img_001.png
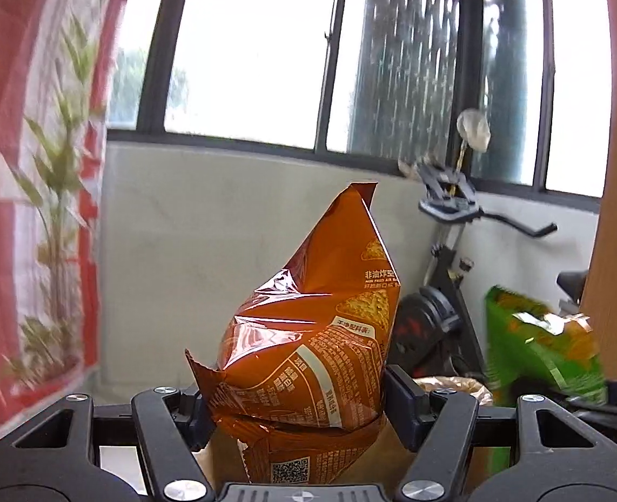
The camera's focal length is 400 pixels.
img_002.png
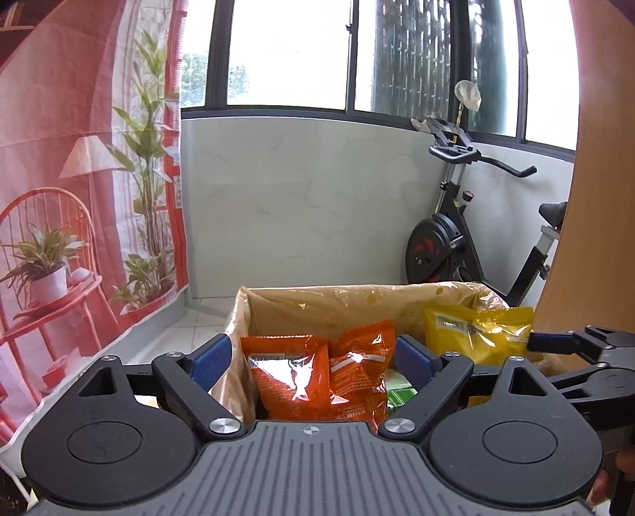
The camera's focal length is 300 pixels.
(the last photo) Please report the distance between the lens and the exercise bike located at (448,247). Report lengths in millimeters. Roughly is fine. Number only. 1191
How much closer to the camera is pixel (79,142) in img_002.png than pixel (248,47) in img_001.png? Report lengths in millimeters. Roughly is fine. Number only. 967
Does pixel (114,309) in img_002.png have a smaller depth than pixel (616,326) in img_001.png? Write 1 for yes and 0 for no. 0
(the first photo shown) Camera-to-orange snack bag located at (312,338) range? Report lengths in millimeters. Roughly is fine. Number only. 119
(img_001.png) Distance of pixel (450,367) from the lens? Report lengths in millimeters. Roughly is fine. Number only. 1273
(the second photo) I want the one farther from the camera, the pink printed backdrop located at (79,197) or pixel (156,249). pixel (156,249)
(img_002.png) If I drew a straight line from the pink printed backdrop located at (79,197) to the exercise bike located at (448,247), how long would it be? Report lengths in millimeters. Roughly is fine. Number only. 1370
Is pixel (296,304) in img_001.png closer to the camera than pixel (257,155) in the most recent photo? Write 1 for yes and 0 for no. 1
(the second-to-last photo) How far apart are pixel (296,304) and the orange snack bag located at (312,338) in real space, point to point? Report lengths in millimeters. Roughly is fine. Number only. 16
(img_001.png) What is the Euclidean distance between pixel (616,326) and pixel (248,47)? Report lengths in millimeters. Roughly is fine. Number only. 1615
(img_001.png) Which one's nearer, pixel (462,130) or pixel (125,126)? pixel (125,126)
